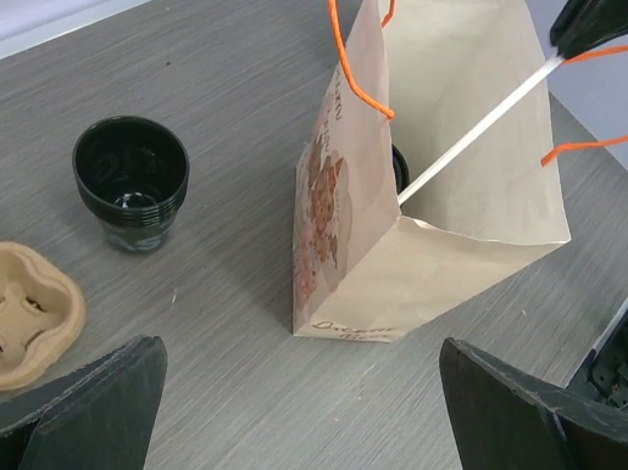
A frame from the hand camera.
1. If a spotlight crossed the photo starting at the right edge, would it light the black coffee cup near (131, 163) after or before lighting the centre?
After.
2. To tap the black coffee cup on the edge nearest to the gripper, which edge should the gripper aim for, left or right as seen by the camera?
Right.
